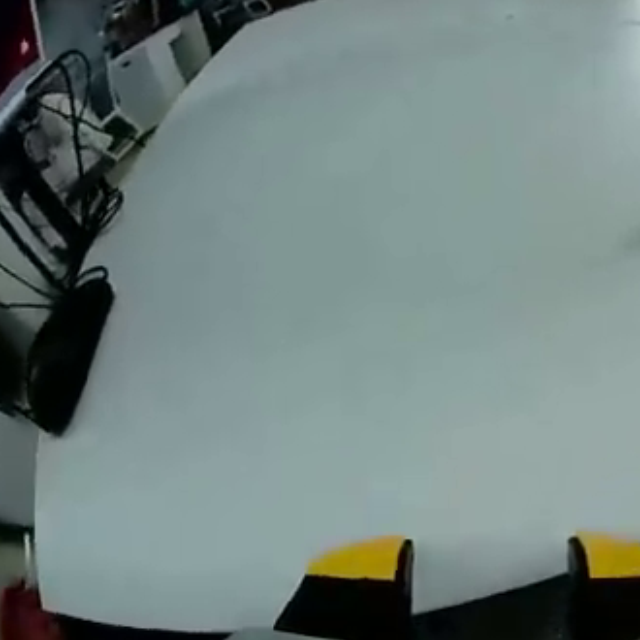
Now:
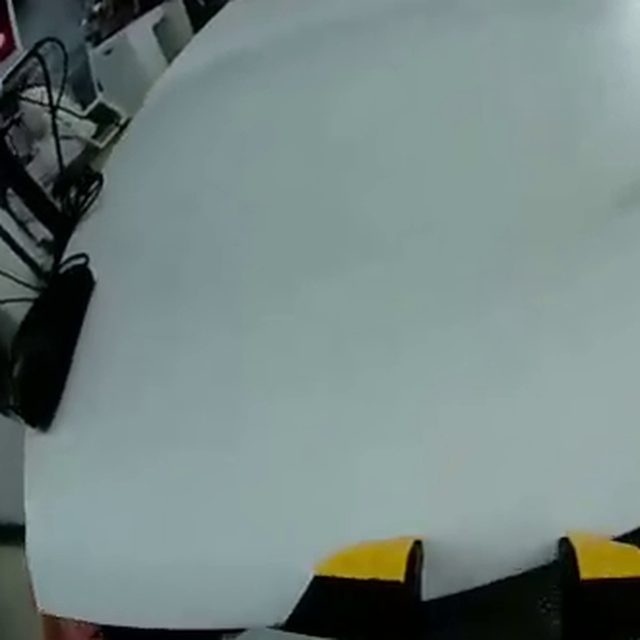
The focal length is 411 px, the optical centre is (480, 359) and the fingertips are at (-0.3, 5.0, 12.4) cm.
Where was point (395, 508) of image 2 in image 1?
[401, 519]
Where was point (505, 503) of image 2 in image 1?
[509, 517]
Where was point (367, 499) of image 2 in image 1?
[374, 511]
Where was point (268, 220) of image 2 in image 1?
[284, 246]
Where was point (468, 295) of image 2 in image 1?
[476, 326]
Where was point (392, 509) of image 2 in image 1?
[397, 518]
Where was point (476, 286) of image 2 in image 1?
[484, 317]
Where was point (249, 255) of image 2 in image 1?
[264, 278]
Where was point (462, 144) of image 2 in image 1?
[472, 180]
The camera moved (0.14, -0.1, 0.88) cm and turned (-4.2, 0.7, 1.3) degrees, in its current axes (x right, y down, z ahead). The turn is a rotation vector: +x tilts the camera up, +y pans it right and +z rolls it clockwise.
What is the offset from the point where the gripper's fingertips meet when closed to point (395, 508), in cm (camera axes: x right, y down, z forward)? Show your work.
Same point in image 1: (401, 519)
Lens distortion: too large to triangulate
Depth ≈ 13.1 cm
Right of the camera ≈ -2.9 cm
Down from the camera ≈ 5.1 cm
Offset = (right, down, depth) - fingertips = (-2.9, 5.1, 13.1) - (-0.3, 5.0, 12.4) = (-2.6, 0.1, 0.7) cm
Is that point where the fingertips would close? maybe
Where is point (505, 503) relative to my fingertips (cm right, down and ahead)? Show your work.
Same point in image 1: (509, 517)
Lens distortion: too large to triangulate
Depth ≈ 13.1 cm
Right of the camera ≈ 0.8 cm
Down from the camera ≈ 4.8 cm
Offset = (right, down, depth) - fingertips = (0.8, 4.8, 13.1) - (-0.3, 5.0, 12.4) = (1.1, -0.2, 0.7) cm
Is that point where the fingertips would close? maybe
